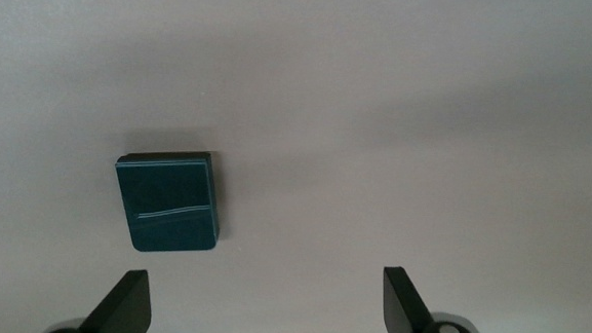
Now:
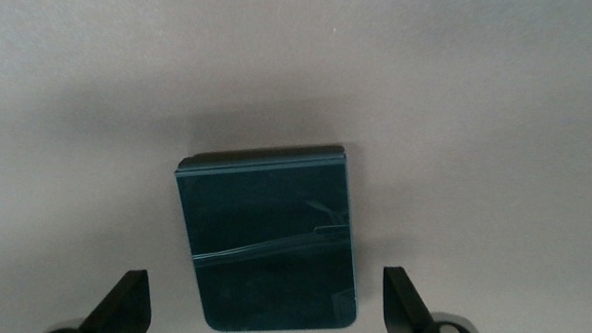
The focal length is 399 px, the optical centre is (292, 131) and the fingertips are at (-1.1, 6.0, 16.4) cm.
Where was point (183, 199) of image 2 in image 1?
[120, 180]
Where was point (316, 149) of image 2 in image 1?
[198, 154]
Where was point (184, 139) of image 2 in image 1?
[120, 144]
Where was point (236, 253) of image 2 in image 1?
[155, 215]
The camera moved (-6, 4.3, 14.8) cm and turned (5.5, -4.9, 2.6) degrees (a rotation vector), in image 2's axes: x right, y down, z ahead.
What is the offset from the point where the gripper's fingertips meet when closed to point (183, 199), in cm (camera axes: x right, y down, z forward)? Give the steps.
Same point in image 1: (120, 180)
Lens distortion: small, but the parallax is too slight for a reliable depth
Depth ≈ 16.1 cm
Right of the camera = (x − centre x) × depth ÷ focal length = (183 − 292) × 16.1 ÷ 399 = -4.4 cm
Down from the camera = (y − centre y) × depth ÷ focal length = (199 − 131) × 16.1 ÷ 399 = 2.7 cm
Offset = (right, down, depth) − fingertips = (-4.4, 2.7, 16.1) − (-1.1, 6.0, 16.4) = (-3.3, -3.3, -0.3) cm
Would the fingertips close on that exact spot? no
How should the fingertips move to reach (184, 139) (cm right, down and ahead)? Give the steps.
Same point in image 1: (120, 144)
Lens distortion: small
Without the rotation = (120, 144) rotated by (-5.5, 4.9, -2.6) degrees = (159, 188)
Parallax in y = 188 − 139 = 49 px
Pixels from centre = 188 − 131 = 57 px
Depth = (focal length × move down − pixels from centre × move ahead) ÷ parallax = (399 × 4.3 − 57 × 14.8) ÷ 49 = (1715.7 − 843.6) ÷ 49 = 872.1 ÷ 49 = 17.8 cm
Right of the camera = (x − centre x) × depth ÷ focal length = (184 − 292) × 17.8 ÷ 399 = -4.8 cm
Down from the camera = (y − centre y) × depth ÷ focal length = (139 − 131) × 17.8 ÷ 399 = 0.4 cm
Offset = (right, down, depth) − fingertips = (-4.8, 0.4, 17.8) − (-1.1, 6.0, 16.4) = (-3.7, -5.6, 1.4) cm
Would the fingertips close on that exact spot? no
